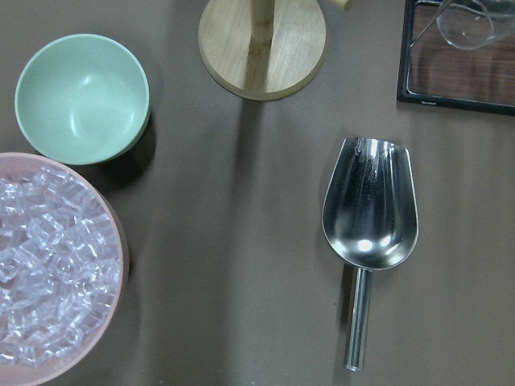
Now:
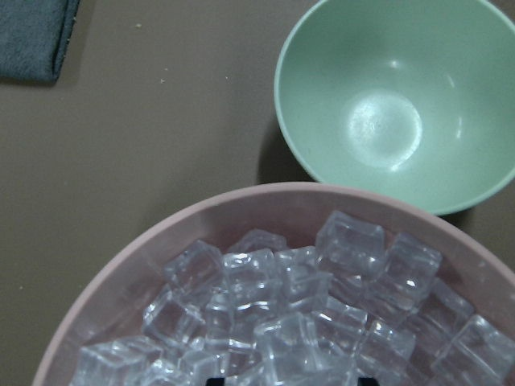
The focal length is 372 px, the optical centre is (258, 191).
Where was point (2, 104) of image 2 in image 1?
out of view
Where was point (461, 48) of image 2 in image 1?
[129, 71]
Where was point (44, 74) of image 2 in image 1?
out of view
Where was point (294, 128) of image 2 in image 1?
[32, 121]
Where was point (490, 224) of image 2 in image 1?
[163, 168]
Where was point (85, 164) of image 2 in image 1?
out of view
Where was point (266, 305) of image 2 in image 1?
out of view
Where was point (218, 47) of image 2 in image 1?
[11, 68]
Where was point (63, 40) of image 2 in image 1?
out of view
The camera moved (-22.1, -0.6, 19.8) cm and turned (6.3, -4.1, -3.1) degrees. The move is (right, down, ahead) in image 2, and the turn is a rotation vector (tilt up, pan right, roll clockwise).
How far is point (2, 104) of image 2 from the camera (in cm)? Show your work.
Match in image 1: out of view, so can't triangulate
Depth: about 27.1 cm
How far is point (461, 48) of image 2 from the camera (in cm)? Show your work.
Match in image 1: (129, 71)
Lens distortion: small
Corrected for the turn = (129, 71) rotated by (-6.3, 4.1, 3.1) degrees = (167, 111)
Disparity in x = 167 - 461 = -294 px
Pixels from centre = 167 - 258 = -91 px
Depth = (focal length * move right - pixels from centre * move ahead) / disparity = (372 * (-22.1) - (-91) * 19.8) / (-294) = (-8221.2 - (-1801.8)) / (-294) = -6419.4 / (-294) = 21.8 cm
